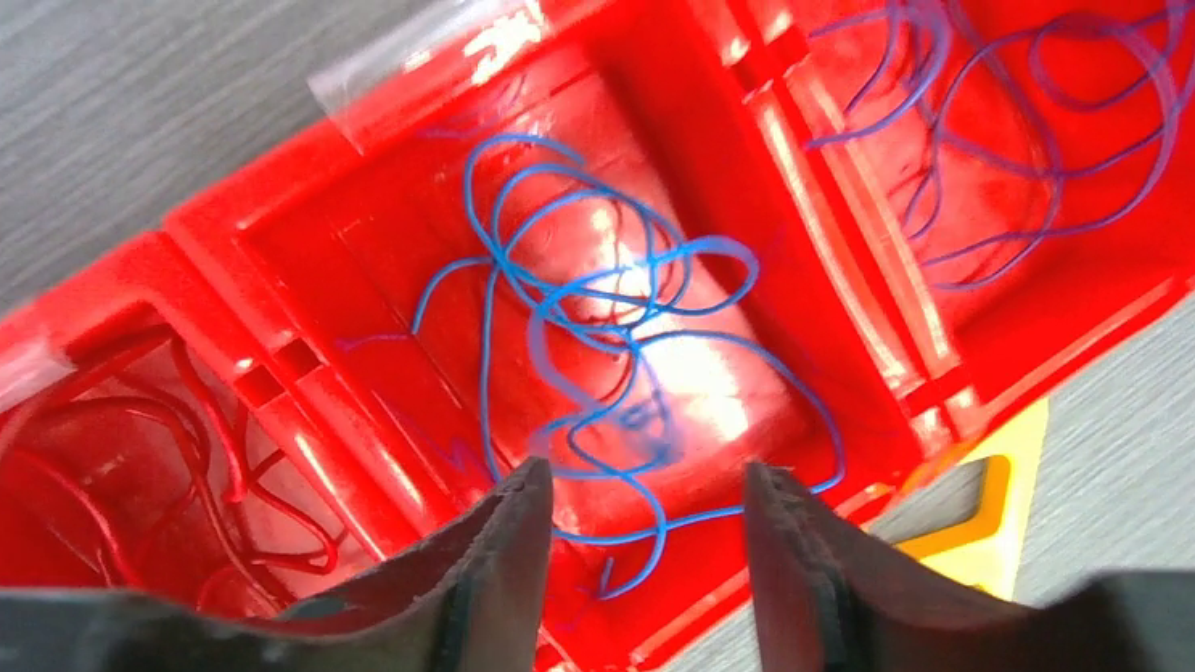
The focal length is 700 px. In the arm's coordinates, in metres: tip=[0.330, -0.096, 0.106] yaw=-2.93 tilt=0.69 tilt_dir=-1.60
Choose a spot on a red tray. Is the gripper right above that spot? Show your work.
Red tray: pixel (687, 89)
Spot straight below the gripper: (606, 389)
Gap right in the picture ≈ 0.013 m
Gap up in the picture ≈ 0.084 m
Picture right, in the arm's axes = (cos(yaw), sin(yaw)) = (cos(-2.93), sin(-2.93)) = (-0.978, -0.210)
Picture up, in the arm's axes = (-sin(yaw), cos(yaw)) = (0.210, -0.978)
Move = gap right · picture right + gap up · picture up = 0.013 · (-0.978, -0.210) + 0.084 · (0.210, -0.978) = (0.005, -0.085) m
Target = tip + move = (0.330, -0.096) + (0.005, -0.085) = (0.335, -0.181) m
Distance to move = √(0.005² + (-0.085)²) = 0.085 m
Lined up (within 0.02 m)? 0.085 ≥ 0.02, so no
